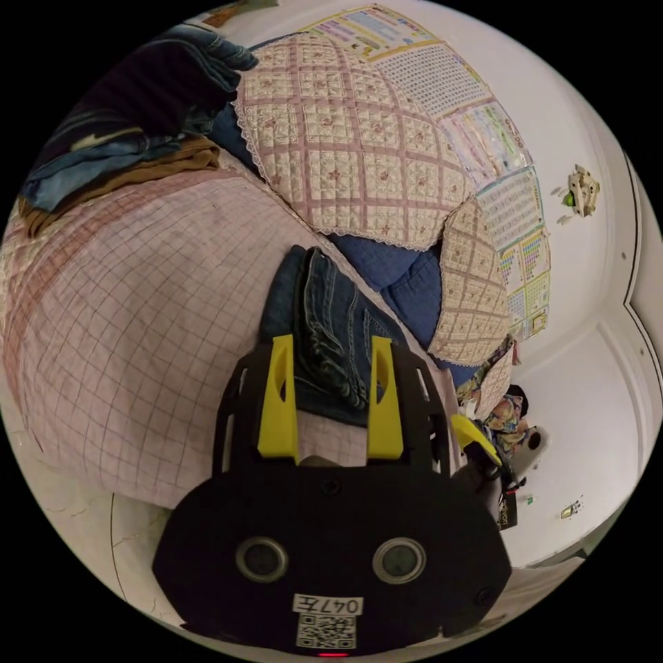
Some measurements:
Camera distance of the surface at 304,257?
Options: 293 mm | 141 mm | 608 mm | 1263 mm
608 mm
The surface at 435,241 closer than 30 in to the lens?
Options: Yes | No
No
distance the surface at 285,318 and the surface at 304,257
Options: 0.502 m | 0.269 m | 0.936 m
0.269 m
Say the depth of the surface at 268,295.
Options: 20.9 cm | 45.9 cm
45.9 cm
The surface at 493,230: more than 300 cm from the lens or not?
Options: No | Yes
No
